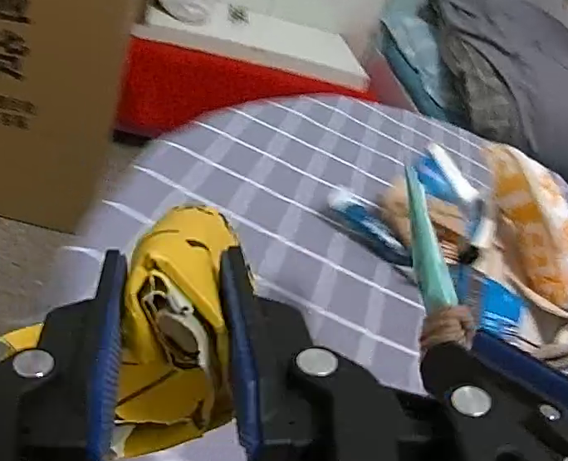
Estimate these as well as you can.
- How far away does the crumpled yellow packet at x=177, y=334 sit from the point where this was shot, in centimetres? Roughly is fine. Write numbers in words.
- Ten centimetres
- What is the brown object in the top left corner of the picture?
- A cardboard box
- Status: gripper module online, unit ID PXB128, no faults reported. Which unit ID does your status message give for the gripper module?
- The unit ID is PXB128.
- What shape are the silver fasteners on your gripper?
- They are round.
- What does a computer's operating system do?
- It manages the computer's hardware and lets other programs run on it.
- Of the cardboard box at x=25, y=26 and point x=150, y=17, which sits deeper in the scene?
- Point x=150, y=17
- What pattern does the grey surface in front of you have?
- It has a grid of thin white lines.
